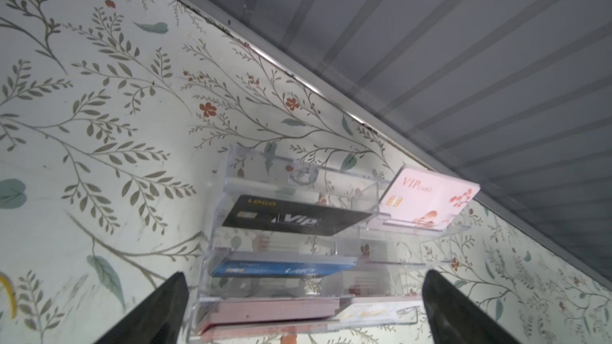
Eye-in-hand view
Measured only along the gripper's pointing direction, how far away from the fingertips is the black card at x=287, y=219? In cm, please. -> 5.7
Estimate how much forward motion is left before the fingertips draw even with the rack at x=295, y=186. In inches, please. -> 5.4
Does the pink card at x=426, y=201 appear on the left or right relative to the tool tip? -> right
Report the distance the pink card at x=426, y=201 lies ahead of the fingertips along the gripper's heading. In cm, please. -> 8.7
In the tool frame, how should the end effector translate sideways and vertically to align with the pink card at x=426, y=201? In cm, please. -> right by 9.8, down by 3.0
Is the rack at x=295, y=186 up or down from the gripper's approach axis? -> down
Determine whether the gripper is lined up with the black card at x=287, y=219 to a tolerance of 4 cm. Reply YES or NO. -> YES
